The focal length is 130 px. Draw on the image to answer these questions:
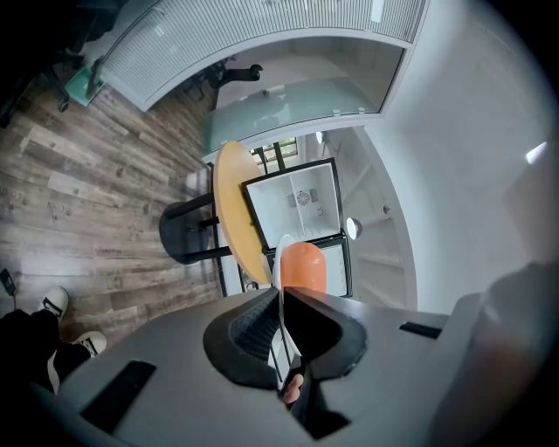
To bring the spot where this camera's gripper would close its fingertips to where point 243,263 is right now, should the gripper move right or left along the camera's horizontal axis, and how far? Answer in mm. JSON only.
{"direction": "left", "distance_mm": 157}

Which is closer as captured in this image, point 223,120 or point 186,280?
point 186,280

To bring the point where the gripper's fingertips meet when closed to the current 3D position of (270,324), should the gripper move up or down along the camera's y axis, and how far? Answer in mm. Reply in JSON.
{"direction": "down", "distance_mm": 29}

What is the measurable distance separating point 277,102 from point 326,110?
0.646 m

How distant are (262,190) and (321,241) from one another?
47.5cm

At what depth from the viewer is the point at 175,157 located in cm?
99.8

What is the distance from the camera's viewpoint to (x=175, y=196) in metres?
0.985

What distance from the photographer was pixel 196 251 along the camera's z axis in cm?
110.4

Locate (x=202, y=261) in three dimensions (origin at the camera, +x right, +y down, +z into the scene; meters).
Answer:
(-0.762, 0.380, 1.151)

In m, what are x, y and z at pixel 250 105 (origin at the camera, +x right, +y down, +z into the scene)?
(-0.420, -1.641, 1.456)

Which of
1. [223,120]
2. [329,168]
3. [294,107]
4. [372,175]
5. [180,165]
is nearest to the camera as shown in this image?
[329,168]

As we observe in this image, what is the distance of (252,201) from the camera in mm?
651

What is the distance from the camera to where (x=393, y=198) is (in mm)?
1237

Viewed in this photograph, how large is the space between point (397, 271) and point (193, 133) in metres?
5.156

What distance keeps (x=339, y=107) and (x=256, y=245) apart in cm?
181.1

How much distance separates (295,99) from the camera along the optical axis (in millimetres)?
1329

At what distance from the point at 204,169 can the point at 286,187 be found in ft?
4.149

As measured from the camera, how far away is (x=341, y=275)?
2.274ft

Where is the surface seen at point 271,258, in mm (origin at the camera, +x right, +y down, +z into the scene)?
(-51, 203, 720)

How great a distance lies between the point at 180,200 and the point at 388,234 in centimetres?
418.5

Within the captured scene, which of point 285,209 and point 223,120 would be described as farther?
point 223,120

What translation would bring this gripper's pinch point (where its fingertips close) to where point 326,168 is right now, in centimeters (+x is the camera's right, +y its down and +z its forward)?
(21.1, -31.5, 47.5)

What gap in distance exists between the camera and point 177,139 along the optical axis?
1029 millimetres

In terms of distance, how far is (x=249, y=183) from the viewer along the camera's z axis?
24.15 inches

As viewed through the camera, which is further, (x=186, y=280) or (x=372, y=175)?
(x=372, y=175)

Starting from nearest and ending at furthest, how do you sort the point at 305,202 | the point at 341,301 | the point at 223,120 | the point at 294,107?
the point at 341,301 → the point at 305,202 → the point at 294,107 → the point at 223,120

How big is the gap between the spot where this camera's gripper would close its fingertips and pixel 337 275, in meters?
0.715
